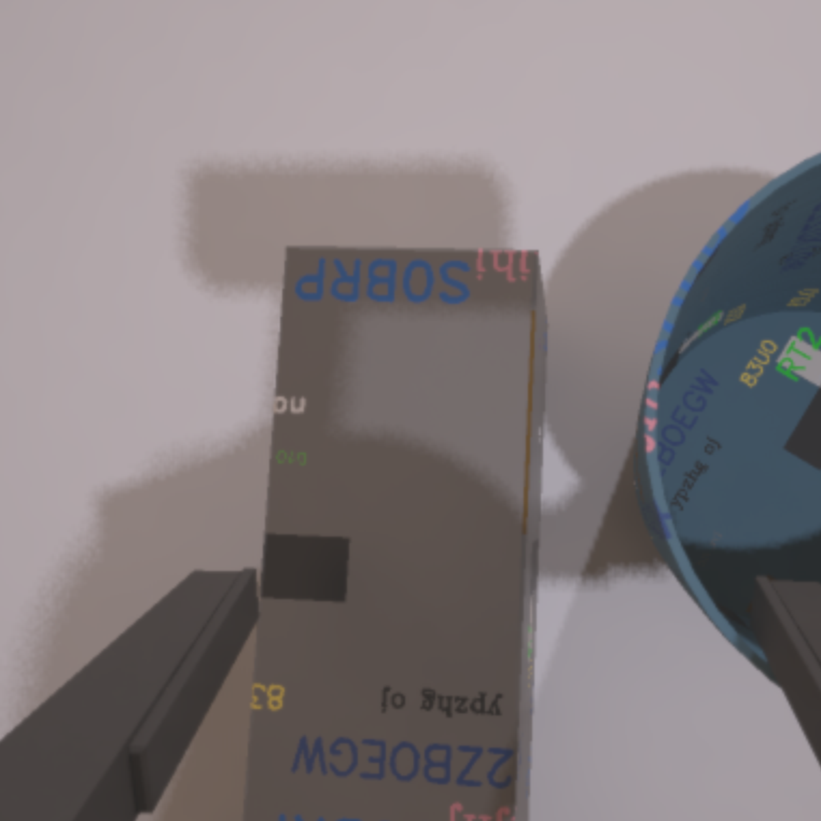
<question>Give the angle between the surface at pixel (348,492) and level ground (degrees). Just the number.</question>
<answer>0</answer>
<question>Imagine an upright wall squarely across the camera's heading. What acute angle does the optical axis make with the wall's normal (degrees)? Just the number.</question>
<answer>77</answer>
